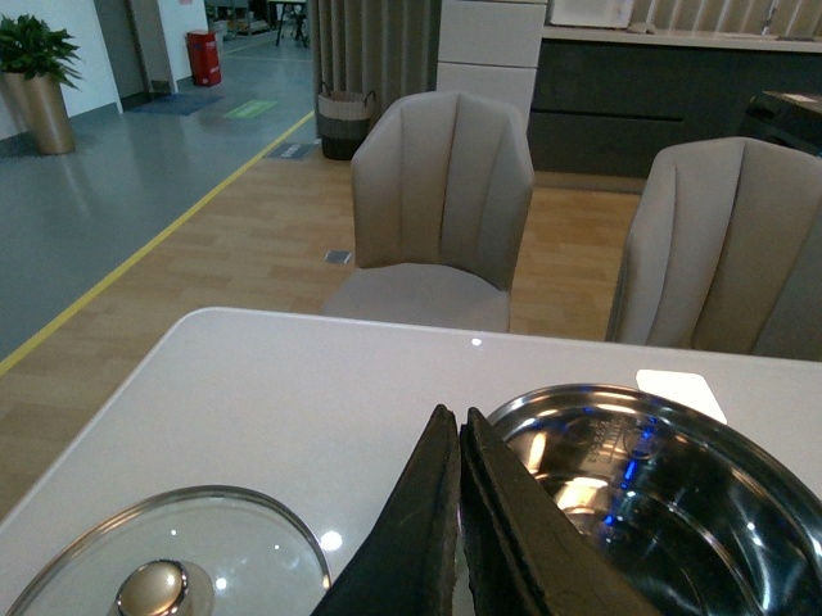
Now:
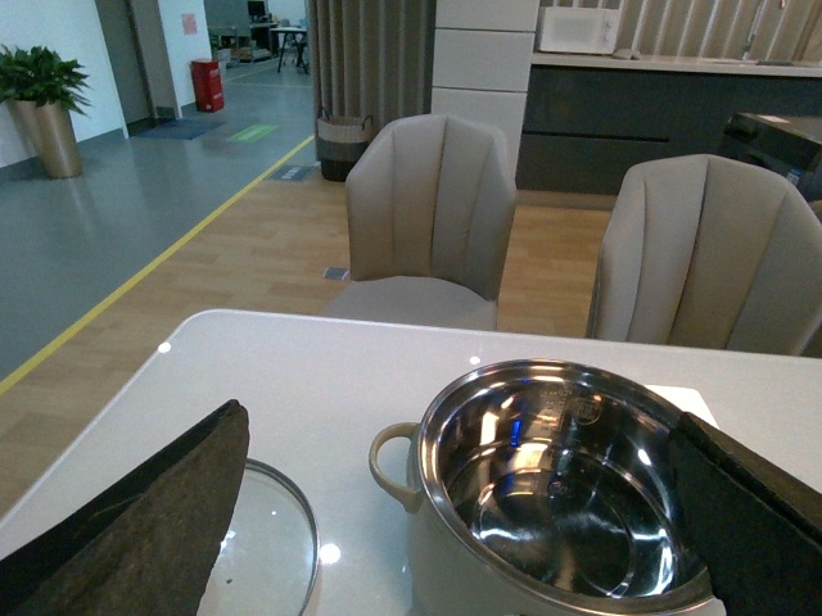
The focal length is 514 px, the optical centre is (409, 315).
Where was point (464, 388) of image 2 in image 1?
[508, 417]
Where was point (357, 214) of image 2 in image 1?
[363, 198]
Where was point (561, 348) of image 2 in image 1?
[594, 353]
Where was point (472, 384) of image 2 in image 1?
[517, 412]
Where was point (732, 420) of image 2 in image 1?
[789, 439]
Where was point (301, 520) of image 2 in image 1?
[308, 559]
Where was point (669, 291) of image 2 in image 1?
[697, 285]
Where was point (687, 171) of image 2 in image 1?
[722, 155]
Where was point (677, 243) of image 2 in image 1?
[708, 233]
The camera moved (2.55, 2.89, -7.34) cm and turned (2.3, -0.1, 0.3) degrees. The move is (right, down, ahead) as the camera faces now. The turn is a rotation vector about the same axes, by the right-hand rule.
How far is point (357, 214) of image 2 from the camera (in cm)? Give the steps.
Match in image 1: (363, 198)
Lens distortion: small
Without the rotation = (363, 198) rotated by (-2.3, 0.1, -0.3) degrees = (364, 220)
Disparity in x = 364 - 357 = 7 px, too small to triangulate
Depth: about 146.6 cm
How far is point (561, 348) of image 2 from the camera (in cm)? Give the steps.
Match in image 1: (594, 353)
Lens distortion: small
Without the rotation = (594, 353) rotated by (-2.3, 0.1, -0.3) degrees = (596, 373)
Disparity in x = 596 - 561 = 35 px
Pixels from centre = 596 - 409 = 187 px
Depth = (focal length * move right - pixels from centre * move ahead) / disparity = (514 * 2.55 - 187 * (-7.34)) / 35 = (1310.7 - (-1372.58)) / 35 = 2683.28 / 35 = 76.7 cm
